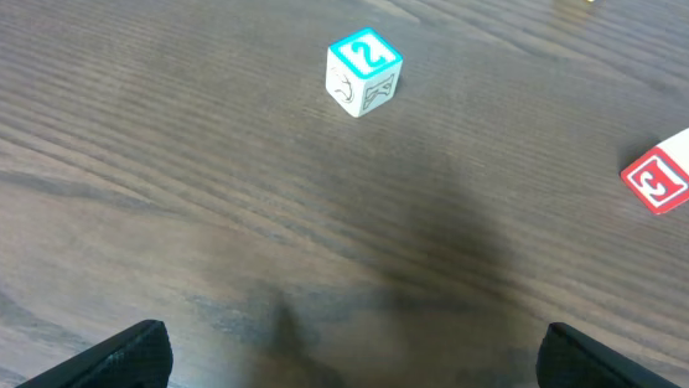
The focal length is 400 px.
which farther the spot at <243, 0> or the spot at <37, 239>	the spot at <243, 0>
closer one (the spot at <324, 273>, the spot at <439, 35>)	the spot at <324, 273>
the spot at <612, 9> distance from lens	301 mm
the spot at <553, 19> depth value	289 mm
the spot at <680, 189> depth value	197 mm
